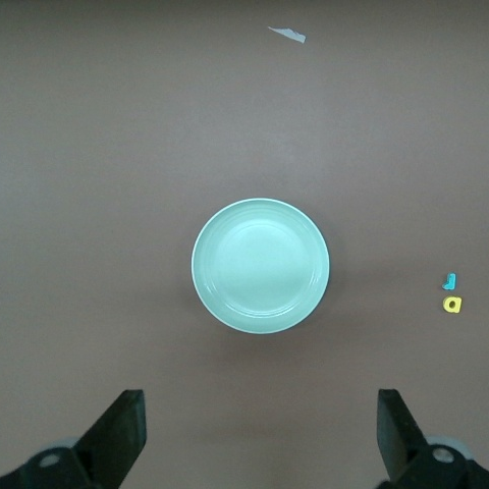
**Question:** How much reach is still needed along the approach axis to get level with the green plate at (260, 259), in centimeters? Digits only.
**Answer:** 42.4

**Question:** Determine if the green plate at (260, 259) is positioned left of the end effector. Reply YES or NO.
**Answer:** YES

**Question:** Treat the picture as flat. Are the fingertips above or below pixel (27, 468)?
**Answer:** above

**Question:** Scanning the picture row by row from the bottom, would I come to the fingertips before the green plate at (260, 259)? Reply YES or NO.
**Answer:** YES

